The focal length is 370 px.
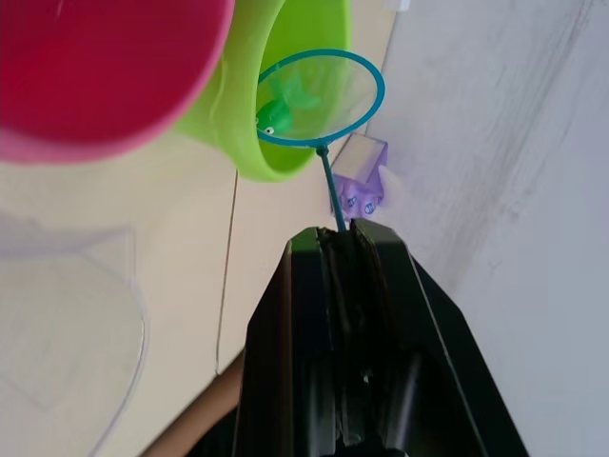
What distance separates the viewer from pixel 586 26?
1.805 feet

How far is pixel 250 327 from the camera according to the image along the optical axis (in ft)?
0.213

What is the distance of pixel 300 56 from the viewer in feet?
0.568

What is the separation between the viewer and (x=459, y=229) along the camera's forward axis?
74.2 centimetres

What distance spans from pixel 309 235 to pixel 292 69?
11.4cm

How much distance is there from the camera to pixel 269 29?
169 mm

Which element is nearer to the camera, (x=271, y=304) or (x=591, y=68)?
(x=271, y=304)

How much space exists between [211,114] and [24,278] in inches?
5.43

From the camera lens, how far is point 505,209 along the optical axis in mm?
689

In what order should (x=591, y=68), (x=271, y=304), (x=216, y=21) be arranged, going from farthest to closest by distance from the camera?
(x=591, y=68), (x=216, y=21), (x=271, y=304)

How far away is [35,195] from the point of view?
192 mm

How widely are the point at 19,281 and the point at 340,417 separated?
8.28 inches

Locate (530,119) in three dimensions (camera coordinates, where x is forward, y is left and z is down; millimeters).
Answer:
(619, -379, -178)

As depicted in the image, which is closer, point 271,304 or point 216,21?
point 271,304

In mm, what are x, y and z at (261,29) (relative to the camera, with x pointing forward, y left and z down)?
(167, 20, -88)

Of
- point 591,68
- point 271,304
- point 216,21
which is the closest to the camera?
point 271,304

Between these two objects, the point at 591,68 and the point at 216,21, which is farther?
the point at 591,68

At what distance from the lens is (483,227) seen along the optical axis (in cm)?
71.7

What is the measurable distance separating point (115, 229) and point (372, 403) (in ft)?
0.751

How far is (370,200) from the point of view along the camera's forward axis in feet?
2.204

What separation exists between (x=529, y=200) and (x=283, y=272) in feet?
2.376

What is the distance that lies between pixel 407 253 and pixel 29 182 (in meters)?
0.200

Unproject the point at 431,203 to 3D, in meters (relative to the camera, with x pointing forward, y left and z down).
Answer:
(0.745, -0.253, -0.044)
